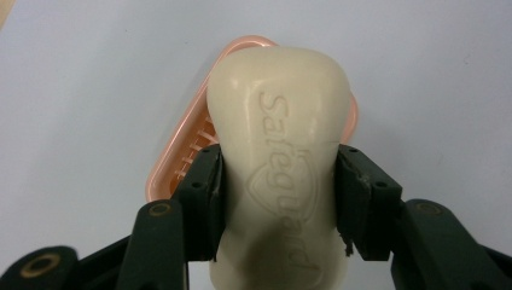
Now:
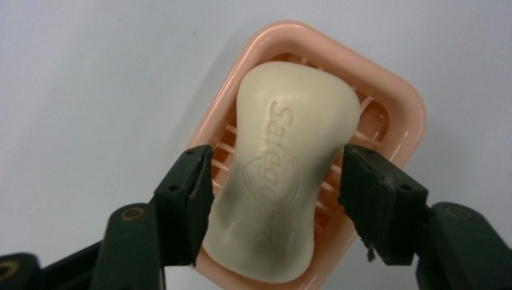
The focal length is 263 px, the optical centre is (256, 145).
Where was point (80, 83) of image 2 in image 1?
[91, 82]
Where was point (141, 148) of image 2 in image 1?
[139, 136]
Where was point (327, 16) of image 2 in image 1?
[293, 32]
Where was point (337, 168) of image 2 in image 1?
hidden
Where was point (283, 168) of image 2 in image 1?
moved
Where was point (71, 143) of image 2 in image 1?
[81, 131]
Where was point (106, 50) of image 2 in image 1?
[114, 55]
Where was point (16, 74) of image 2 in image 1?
[39, 73]
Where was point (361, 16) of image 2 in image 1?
[320, 32]
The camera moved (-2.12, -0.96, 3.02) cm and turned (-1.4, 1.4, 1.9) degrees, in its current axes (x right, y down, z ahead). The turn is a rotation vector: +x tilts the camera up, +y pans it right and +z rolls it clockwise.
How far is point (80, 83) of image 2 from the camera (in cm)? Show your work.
Same point in image 1: (91, 82)
Lens distortion: small
With the camera's turn undone = (91, 82) rotated by (1.4, -1.4, -1.9) degrees = (79, 80)
Shift in y = 80 - 83 = -3 px, too small to triangulate
Depth by eye ~ 16.7 cm
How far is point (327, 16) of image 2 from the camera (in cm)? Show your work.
Same point in image 1: (293, 32)
Lens distortion: small
With the camera's turn undone = (293, 32) rotated by (1.4, -1.4, -1.9) degrees = (283, 24)
Shift in x = 283 - 327 = -44 px
Pixels from centre = 283 - 256 = 27 px
Depth = (focal length * move right - pixels from centre * move ahead) / shift = (263 * (-2.12) - 27 * 3.02) / (-44) = (-557.56 - 81.54) / (-44) = -639.1 / (-44) = 14.5 cm
